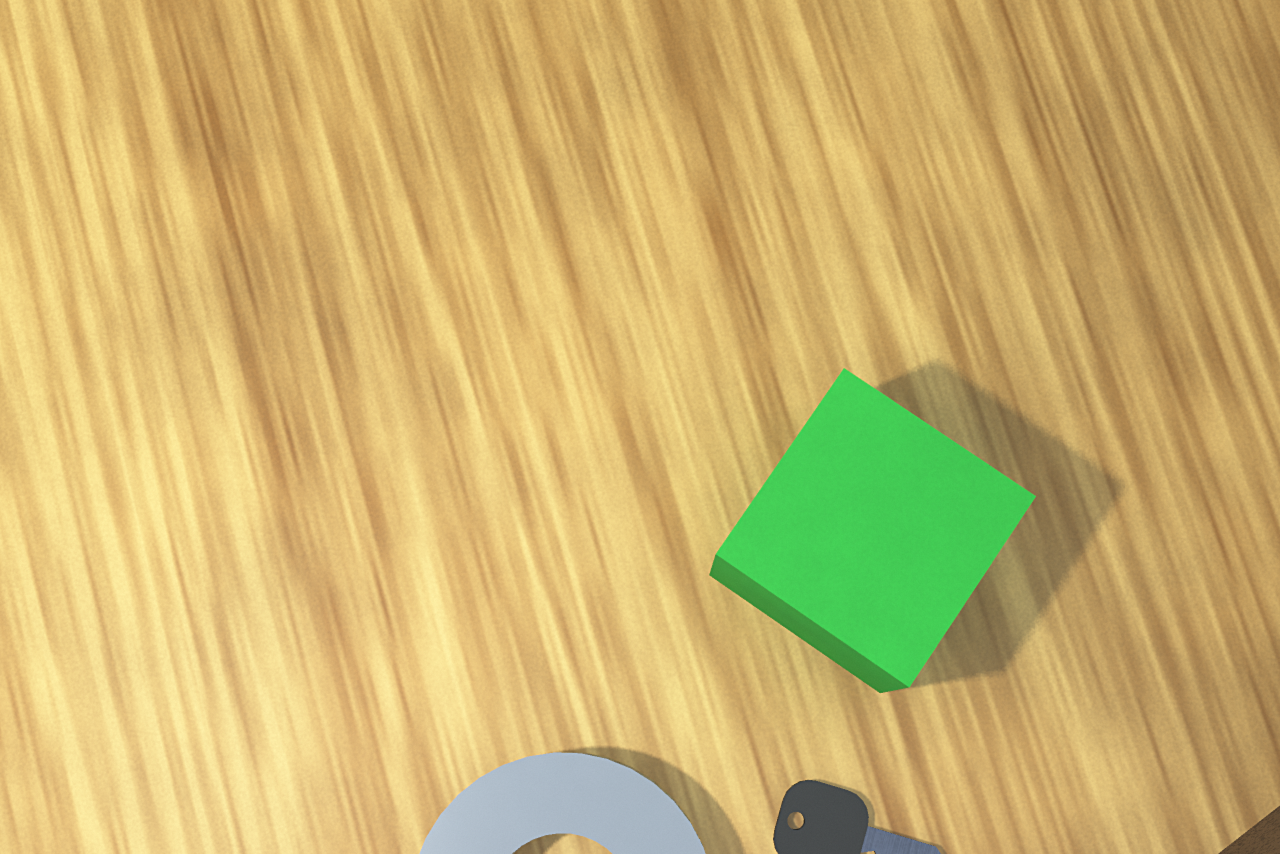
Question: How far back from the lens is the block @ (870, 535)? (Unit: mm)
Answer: I'd estimate 360 mm.

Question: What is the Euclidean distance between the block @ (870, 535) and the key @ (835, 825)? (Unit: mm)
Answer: I get 75 mm.

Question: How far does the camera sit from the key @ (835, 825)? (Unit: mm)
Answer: I'd estimate 394 mm.

